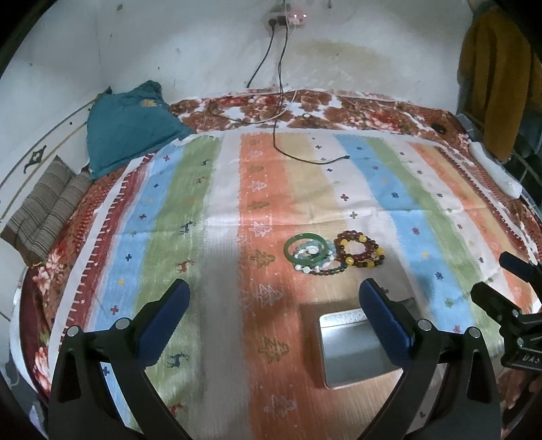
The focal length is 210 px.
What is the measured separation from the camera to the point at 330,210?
41.6cm

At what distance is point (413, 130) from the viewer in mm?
745

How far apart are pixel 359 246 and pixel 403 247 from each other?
0.315ft

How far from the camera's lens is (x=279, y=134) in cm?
64.0

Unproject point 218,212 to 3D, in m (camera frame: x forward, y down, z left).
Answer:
(0.403, -0.022, 0.112)

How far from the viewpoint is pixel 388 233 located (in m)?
0.372

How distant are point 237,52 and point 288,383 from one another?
1.105 metres

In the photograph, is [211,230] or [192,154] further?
[192,154]

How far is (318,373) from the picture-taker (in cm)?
21.5

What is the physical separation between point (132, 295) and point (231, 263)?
188 mm

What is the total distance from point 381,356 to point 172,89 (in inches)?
47.90

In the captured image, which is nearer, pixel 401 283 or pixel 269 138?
pixel 401 283

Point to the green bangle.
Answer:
(307, 249)

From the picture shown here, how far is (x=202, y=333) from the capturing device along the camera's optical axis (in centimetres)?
24.9

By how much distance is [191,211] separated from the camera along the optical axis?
0.406m

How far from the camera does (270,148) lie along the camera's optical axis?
574mm

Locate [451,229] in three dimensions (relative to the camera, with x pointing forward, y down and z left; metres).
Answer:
(0.380, 0.014, -0.441)
